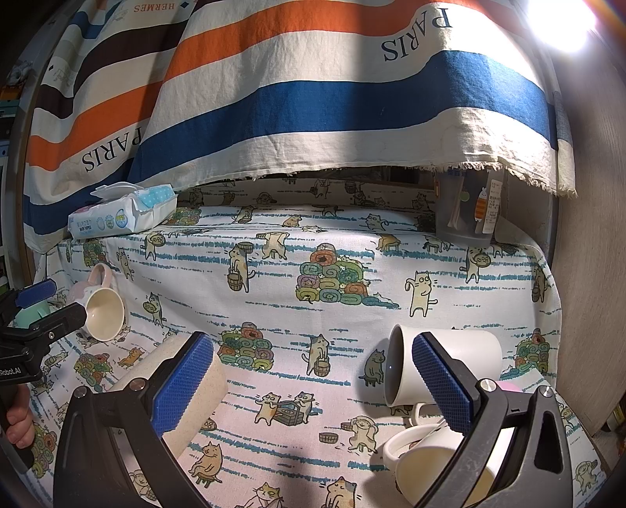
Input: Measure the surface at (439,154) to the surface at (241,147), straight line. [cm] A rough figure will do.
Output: 22cm
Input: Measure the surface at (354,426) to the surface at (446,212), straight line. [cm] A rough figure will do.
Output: 24cm
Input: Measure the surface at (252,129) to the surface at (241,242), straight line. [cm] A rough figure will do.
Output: 13cm
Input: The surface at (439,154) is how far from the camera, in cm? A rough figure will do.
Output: 19cm
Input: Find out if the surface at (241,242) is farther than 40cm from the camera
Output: no
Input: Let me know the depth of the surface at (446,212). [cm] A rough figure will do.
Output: 23cm
